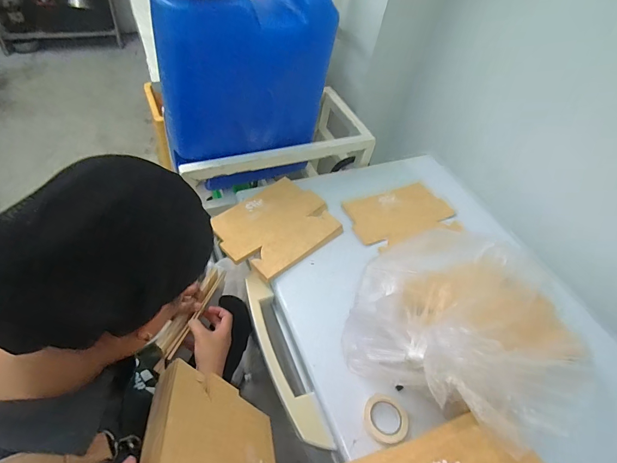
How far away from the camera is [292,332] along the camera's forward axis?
590mm

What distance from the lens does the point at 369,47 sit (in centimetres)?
92.6

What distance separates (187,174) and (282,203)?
0.673 feet

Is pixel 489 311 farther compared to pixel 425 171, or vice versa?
pixel 425 171

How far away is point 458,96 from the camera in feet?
3.04

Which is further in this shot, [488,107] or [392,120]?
[392,120]

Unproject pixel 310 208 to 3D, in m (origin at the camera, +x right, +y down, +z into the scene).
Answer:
(0.001, -0.047, 0.748)

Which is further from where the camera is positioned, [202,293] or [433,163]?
[433,163]

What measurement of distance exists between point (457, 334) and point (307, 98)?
52.1cm

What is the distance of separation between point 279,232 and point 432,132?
546 mm

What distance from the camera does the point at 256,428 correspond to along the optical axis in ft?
1.65

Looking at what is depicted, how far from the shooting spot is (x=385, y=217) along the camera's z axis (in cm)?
73.6

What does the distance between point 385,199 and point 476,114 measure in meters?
0.33

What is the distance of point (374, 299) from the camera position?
1.625 feet

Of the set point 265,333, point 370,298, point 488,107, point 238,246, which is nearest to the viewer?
point 370,298

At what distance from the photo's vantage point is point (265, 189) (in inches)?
30.79

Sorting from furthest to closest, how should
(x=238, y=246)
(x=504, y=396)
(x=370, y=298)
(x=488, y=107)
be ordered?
(x=488, y=107)
(x=238, y=246)
(x=370, y=298)
(x=504, y=396)

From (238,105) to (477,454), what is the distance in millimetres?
642

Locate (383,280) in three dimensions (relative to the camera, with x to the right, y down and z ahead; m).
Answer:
(0.101, 0.067, 0.500)

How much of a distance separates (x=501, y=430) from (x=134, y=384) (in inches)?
18.38

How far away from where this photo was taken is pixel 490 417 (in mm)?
381

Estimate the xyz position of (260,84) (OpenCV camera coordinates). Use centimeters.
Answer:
(-9.2, -27.6, 66.2)

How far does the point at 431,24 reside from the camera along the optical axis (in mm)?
912
